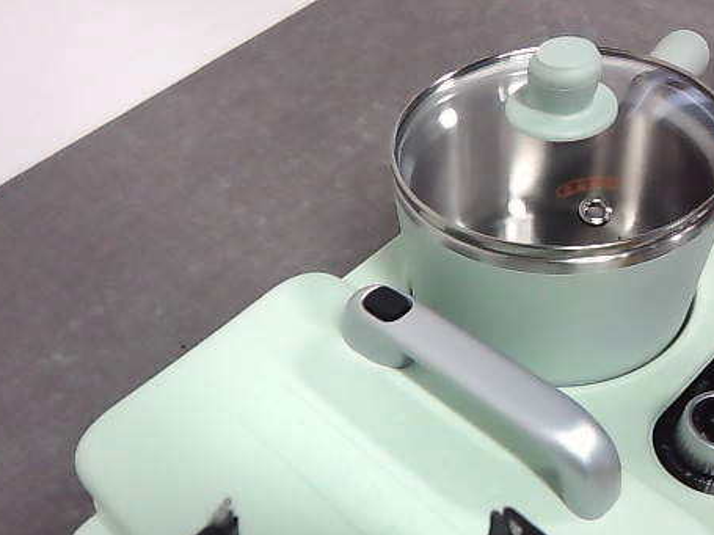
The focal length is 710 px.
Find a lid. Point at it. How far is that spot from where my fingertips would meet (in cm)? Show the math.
Where the fingertips would meet: pixel (371, 534), depth ≈ 12.3 cm
Lid: pixel (513, 127), depth ≈ 34.0 cm
Ahead = object depth - fingertip depth = 34.0 - 12.3 = 21.7 cm
Right of the fingertips ≈ 6.9 cm
Down from the fingertips ≈ -14.2 cm
Distance = √(ahead² + right² + down²) = √(21.7² + 6.9² + (-14.2)²) = 26.8 cm
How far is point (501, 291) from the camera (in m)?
0.315
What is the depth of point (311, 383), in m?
0.340
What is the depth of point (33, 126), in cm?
62.8
